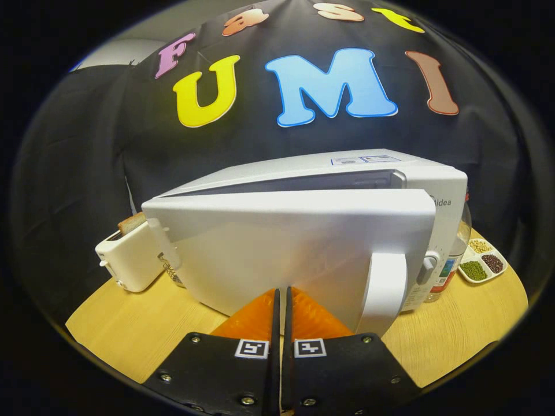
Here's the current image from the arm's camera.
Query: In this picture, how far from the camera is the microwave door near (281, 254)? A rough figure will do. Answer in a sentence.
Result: The depth is 13 cm.
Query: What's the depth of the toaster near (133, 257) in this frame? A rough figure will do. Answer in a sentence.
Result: It's about 36 cm away.
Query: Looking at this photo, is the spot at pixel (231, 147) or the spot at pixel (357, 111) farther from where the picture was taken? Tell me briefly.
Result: the spot at pixel (231, 147)
